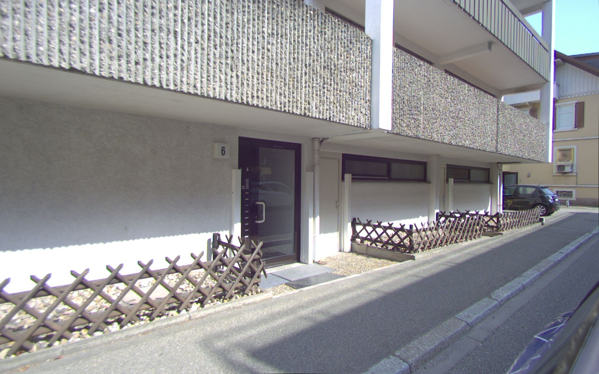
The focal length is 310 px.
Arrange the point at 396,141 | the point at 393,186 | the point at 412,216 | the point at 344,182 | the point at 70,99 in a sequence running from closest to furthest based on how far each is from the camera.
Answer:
the point at 70,99
the point at 396,141
the point at 344,182
the point at 393,186
the point at 412,216

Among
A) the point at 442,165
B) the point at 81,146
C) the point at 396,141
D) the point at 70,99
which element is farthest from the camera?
the point at 442,165

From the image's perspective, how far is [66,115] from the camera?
354 cm

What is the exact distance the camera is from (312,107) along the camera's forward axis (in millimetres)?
3852

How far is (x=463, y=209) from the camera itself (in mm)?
10496

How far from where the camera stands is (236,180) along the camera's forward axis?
478cm

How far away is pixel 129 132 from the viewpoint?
3.94 meters

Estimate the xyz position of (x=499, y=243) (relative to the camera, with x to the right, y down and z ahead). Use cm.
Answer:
(478, 135, 726)

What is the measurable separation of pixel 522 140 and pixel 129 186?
10169mm

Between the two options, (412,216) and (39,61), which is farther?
(412,216)

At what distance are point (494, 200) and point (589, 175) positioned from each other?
15.1 m

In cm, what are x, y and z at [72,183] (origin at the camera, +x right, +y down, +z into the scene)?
(-257, 0, 356)

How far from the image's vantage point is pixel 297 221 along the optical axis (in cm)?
587

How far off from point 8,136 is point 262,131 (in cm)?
315

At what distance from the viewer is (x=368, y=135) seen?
5530mm

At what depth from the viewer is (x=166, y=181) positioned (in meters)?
4.23

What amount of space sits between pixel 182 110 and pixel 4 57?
186 cm

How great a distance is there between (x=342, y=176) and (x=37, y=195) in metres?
5.20

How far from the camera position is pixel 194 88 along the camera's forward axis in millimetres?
2904

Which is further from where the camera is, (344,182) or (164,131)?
(344,182)

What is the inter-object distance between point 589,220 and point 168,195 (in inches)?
640

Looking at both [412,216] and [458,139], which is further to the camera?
[412,216]

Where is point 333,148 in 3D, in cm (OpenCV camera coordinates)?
(82, -71, 658)
